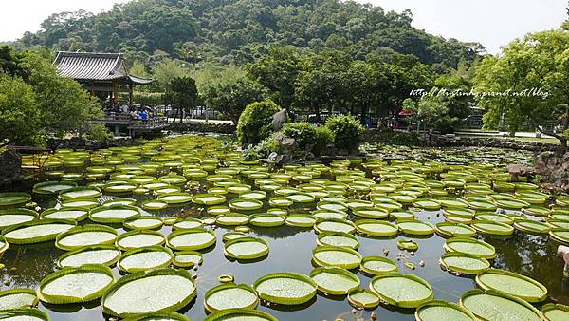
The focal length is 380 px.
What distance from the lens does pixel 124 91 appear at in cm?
2989

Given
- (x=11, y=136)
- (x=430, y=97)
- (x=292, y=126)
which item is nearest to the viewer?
(x=11, y=136)

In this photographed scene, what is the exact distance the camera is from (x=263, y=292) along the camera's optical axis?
238 inches

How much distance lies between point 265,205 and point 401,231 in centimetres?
412

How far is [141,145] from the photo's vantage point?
24.2m

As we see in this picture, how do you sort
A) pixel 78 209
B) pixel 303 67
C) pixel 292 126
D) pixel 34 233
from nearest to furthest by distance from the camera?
pixel 34 233
pixel 78 209
pixel 292 126
pixel 303 67

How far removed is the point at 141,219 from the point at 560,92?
1945 centimetres

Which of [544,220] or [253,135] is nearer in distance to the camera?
[544,220]

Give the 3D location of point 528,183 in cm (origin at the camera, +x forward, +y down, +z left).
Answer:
(1585, 97, -1024)

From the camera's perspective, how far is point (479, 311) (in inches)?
227

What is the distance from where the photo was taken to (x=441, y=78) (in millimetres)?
38000

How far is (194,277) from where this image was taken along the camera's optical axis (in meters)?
6.69

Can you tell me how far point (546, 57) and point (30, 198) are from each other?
72.1ft

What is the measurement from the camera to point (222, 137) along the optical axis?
33.0 metres

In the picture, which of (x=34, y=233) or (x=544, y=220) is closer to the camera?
(x=34, y=233)

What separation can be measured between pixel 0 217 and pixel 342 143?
1693cm

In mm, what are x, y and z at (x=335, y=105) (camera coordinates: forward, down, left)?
(38969, -5620, -5229)

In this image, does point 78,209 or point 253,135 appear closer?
point 78,209

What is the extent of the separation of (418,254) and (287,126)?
1310cm

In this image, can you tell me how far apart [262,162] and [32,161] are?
10.0 meters

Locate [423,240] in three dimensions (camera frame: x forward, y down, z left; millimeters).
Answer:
(9125, 1934, -3353)

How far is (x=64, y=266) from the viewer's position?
673 centimetres

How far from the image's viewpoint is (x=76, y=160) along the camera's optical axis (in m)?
17.3
